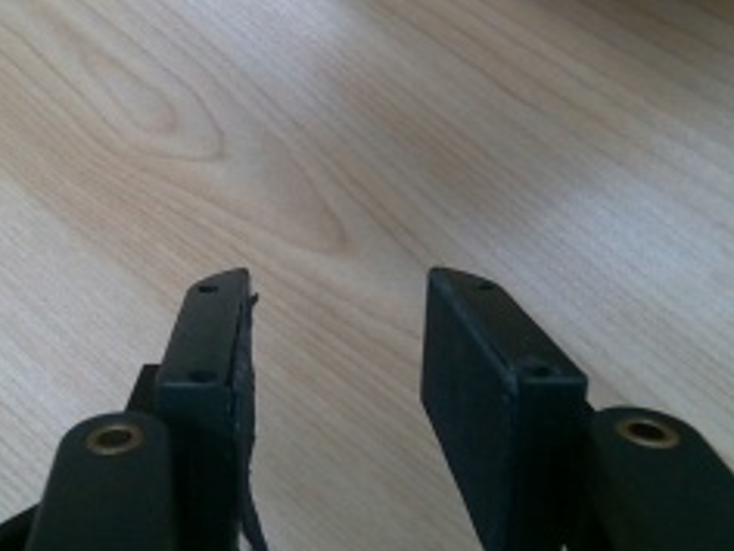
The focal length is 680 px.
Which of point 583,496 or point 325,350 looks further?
point 325,350

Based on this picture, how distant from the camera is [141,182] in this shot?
0.156 meters

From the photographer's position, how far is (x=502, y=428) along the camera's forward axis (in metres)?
0.078

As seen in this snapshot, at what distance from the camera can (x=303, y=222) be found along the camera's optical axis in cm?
15.8

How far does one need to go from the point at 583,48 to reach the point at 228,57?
0.287 ft

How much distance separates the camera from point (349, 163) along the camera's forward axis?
162 millimetres

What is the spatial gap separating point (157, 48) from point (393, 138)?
6.3 cm

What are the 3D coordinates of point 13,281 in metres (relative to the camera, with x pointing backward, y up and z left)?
(-0.149, -0.001, 0.082)

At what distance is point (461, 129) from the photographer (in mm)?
166

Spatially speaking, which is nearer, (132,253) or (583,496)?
(583,496)

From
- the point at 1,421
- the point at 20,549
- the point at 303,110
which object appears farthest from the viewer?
the point at 303,110

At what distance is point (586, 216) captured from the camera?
0.165 meters

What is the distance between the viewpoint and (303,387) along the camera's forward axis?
0.495ft

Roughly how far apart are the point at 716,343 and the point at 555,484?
0.101 metres

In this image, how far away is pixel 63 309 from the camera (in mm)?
149

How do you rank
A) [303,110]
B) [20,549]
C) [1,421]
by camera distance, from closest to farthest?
1. [20,549]
2. [1,421]
3. [303,110]

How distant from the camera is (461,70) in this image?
0.556 ft

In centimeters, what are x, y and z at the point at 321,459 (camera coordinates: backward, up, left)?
(-14.8, -4.0, 1.0)

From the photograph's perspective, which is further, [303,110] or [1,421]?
[303,110]

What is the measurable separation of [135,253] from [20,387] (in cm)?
4.0

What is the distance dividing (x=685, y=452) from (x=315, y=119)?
0.116m

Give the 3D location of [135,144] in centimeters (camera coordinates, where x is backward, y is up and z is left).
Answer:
(-15.8, 3.2, 5.6)
